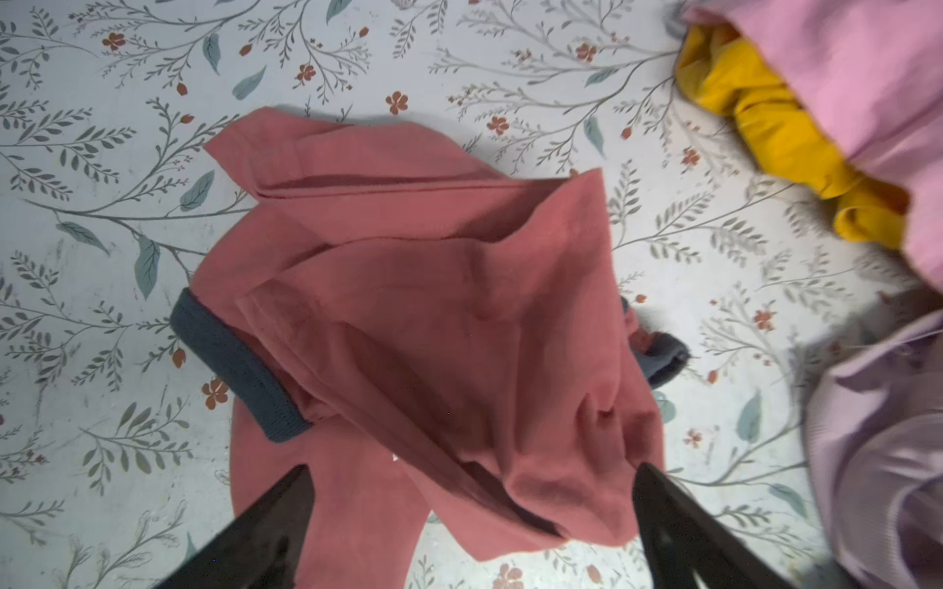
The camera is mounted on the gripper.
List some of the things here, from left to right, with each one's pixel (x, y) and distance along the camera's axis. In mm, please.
pink cloth: [449, 329], 157 mm
yellow cloth: [718, 69], 209 mm

